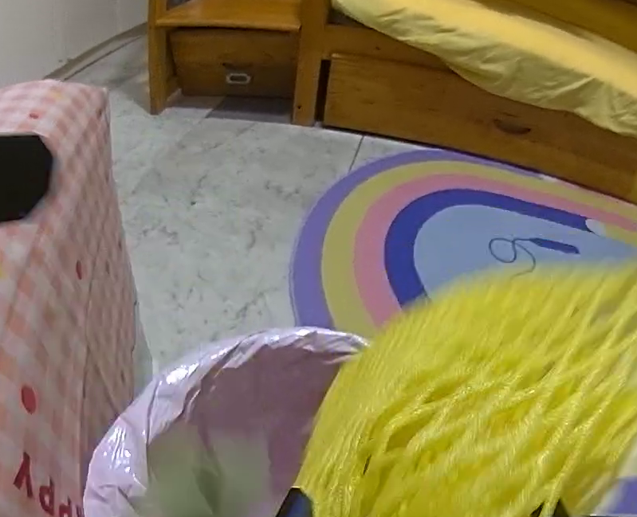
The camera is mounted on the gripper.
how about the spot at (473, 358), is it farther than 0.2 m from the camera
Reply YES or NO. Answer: NO.
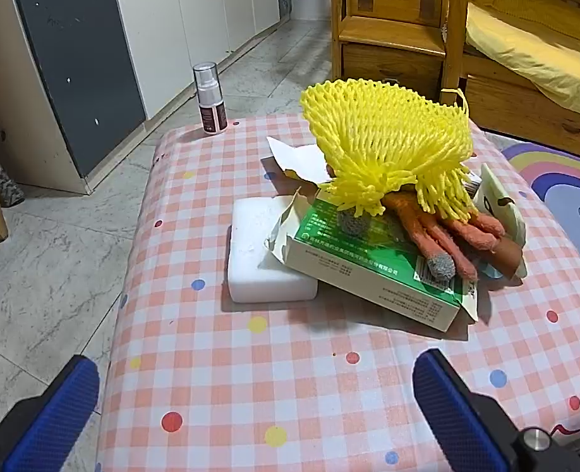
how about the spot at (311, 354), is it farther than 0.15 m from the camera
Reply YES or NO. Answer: YES.
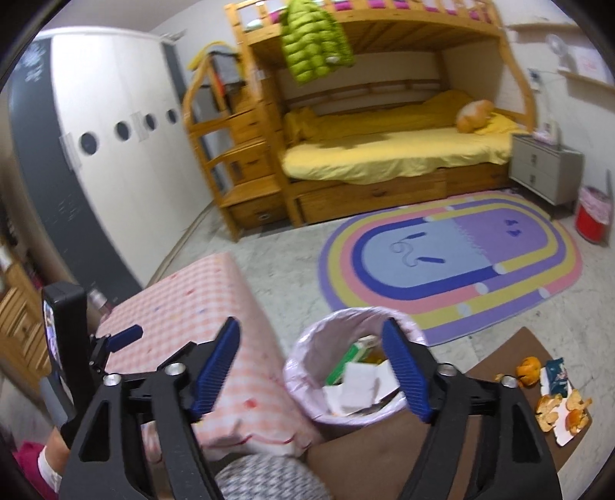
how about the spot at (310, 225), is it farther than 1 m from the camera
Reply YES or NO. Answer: YES.
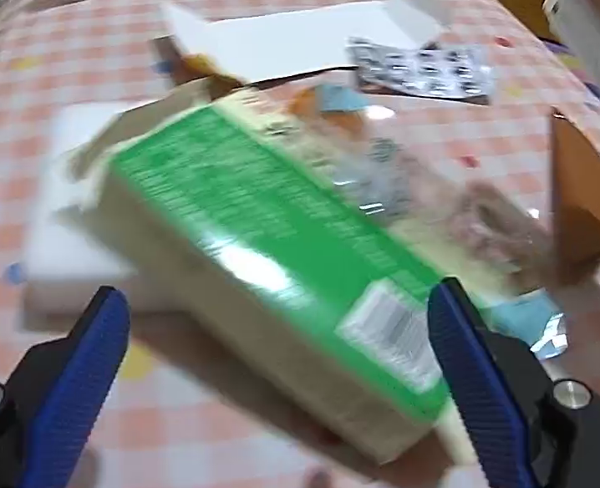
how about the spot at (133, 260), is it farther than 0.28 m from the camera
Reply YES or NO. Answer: NO.
